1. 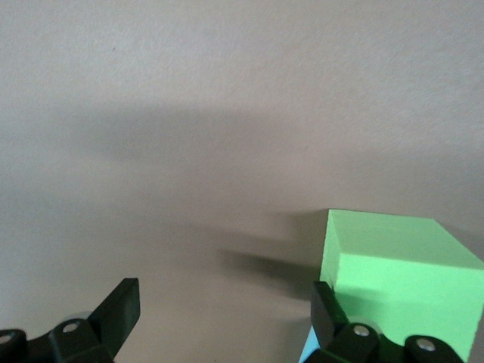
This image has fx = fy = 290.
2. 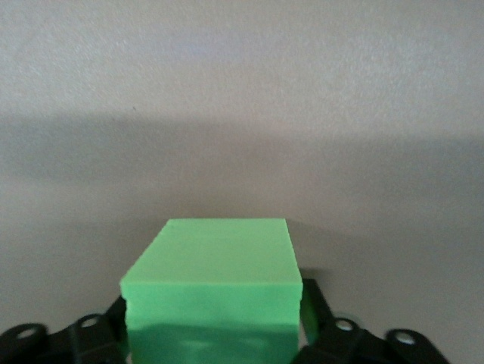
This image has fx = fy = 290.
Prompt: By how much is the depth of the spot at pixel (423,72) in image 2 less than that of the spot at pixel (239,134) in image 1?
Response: 0.050 m

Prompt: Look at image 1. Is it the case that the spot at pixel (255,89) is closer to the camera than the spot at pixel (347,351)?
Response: no

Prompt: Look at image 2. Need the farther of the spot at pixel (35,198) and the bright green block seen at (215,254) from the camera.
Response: the spot at pixel (35,198)

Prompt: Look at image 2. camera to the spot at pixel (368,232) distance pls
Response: 0.150 m

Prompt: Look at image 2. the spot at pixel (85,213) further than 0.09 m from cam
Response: yes

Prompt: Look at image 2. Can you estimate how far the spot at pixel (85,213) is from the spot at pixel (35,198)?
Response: 0.026 m

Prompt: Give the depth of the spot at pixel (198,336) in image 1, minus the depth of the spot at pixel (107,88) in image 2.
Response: 0.092 m

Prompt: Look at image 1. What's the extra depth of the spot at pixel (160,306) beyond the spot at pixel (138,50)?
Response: 0.047 m

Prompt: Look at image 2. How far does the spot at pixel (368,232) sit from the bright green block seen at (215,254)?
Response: 0.083 m

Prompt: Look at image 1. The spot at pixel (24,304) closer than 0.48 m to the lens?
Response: yes

